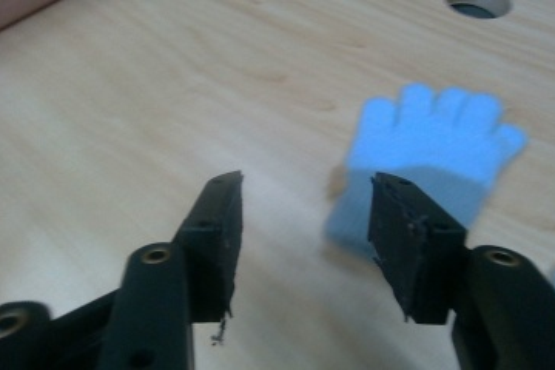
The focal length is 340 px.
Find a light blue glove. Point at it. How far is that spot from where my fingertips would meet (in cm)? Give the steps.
Where the fingertips would meet: at (300, 204), depth ≈ 11.2 cm
Light blue glove: at (430, 165), depth ≈ 17.3 cm
Forward = object depth − fingertip depth = 17.3 − 11.2 = 6.1 cm
Right of the fingertips ≈ 7.2 cm
Down from the fingertips ≈ -1.6 cm
Straight-line distance = √(forward² + right² + down²) = √(6.1² + 7.2² + (-1.6)²) = 9.6 cm
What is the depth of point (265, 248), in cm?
16.7
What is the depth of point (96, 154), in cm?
20.2
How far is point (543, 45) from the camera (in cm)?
23.5
